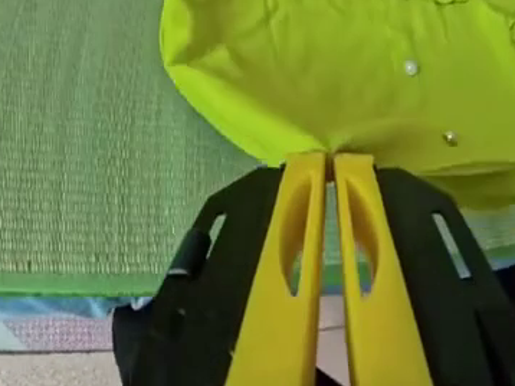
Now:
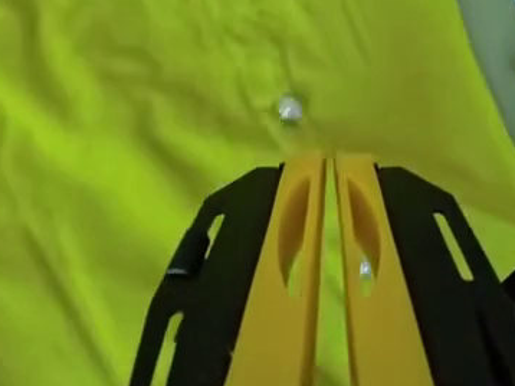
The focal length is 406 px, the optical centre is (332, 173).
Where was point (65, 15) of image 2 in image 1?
out of view
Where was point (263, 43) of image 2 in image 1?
[402, 39]
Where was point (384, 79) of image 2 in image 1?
[466, 91]
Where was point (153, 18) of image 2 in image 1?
[351, 1]
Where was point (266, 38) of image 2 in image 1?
[404, 37]
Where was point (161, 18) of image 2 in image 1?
[355, 3]
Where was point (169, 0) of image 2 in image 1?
out of view
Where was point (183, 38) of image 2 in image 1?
[363, 17]
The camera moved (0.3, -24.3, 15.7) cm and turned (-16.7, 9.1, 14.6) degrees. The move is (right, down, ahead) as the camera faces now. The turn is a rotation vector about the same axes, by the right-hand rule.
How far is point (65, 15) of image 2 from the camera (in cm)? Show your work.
Same point in image 1: out of view, so can't triangulate
Depth by eye: about 22.2 cm
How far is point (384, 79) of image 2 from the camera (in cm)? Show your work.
Same point in image 1: (466, 91)
Lens distortion: too large to triangulate
Depth by eye: about 40.8 cm
